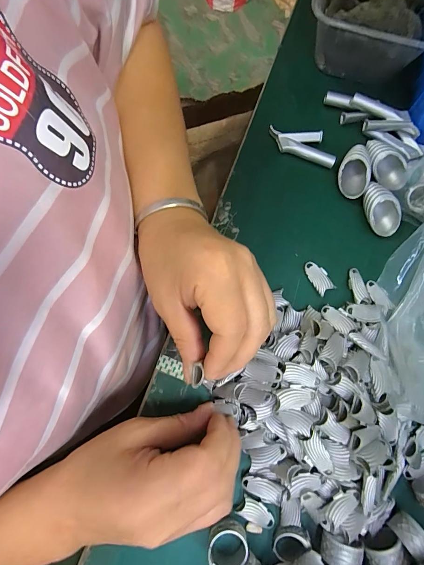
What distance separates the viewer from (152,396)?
0.24 m

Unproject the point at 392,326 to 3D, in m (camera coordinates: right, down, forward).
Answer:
(0.141, 0.034, 0.229)

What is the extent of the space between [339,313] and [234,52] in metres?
1.36

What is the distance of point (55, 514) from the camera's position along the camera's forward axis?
0.18 meters

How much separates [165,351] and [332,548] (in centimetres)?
18.2

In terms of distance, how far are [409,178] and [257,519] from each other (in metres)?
0.31

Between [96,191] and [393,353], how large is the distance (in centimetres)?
23.4

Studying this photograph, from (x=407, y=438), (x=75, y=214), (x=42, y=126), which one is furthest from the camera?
(x=407, y=438)

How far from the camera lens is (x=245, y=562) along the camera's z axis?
20.5cm

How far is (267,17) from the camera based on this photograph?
3.935ft

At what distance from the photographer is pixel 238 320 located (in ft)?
0.55

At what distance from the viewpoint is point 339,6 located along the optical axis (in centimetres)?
23.7

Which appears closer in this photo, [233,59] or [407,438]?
[407,438]

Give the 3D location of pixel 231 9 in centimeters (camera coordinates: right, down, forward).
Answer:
(8.2, -107.6, 122.3)

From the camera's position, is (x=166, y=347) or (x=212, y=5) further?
(x=212, y=5)

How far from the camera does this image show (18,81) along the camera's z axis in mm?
122

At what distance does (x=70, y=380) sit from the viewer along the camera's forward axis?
0.641 ft

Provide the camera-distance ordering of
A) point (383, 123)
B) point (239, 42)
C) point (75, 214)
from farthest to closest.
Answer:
point (239, 42)
point (383, 123)
point (75, 214)

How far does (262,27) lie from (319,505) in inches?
59.85

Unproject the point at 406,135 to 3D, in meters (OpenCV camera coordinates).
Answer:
(0.173, -0.130, 0.266)

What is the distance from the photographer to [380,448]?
8.16 inches

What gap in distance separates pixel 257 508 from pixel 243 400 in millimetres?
82

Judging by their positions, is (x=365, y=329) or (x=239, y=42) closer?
(x=365, y=329)
